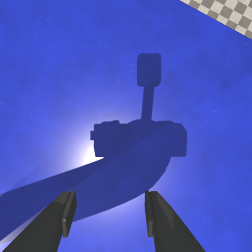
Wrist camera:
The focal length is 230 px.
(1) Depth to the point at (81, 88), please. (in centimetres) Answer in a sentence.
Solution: From the viewpoint of this photo, the point at (81, 88) is 42 cm away.
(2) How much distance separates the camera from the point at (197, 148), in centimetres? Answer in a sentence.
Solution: From the look of it, the point at (197, 148) is 42 cm from the camera.
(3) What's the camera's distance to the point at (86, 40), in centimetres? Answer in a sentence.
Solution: The point at (86, 40) is at a depth of 42 cm.
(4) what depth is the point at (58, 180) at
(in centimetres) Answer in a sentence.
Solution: Measured from the camera, the point at (58, 180) is 41 cm away.
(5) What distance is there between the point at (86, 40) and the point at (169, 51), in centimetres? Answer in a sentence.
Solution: The 3D distance between the point at (86, 40) and the point at (169, 51) comes to 15 cm.
